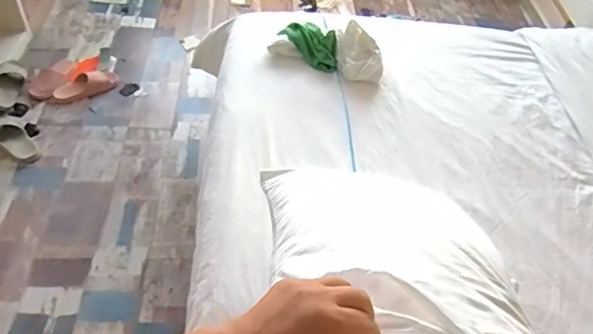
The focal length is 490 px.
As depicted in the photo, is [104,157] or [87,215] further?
[104,157]

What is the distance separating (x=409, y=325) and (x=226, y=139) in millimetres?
840

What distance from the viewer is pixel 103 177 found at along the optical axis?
1.652 m

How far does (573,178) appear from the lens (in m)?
1.154

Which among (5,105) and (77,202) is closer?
(77,202)

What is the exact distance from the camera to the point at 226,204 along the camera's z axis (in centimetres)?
106.5

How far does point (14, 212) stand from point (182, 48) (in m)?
0.929

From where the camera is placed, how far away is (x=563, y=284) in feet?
3.167

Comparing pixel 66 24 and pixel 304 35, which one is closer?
pixel 304 35

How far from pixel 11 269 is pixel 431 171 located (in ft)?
3.794

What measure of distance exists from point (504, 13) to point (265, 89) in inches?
65.26

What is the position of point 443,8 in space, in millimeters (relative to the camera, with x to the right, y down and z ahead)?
(703, -754, 2330)

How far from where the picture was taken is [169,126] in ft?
6.026

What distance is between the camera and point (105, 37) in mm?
2127

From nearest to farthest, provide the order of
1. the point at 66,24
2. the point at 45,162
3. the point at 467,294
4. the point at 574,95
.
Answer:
the point at 467,294, the point at 574,95, the point at 45,162, the point at 66,24

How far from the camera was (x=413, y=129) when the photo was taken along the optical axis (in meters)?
1.225

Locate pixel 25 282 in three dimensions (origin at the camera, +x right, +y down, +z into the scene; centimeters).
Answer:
(-73.1, 31.3, 135.9)

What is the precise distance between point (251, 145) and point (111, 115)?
0.857 m

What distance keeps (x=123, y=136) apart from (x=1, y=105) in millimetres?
421

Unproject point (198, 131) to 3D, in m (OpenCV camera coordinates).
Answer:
(-0.354, -0.129, 1.809)

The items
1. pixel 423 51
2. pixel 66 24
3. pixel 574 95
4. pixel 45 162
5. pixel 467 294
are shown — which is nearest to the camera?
pixel 467 294

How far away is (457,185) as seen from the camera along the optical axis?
3.673ft

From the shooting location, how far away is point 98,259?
145.6 centimetres
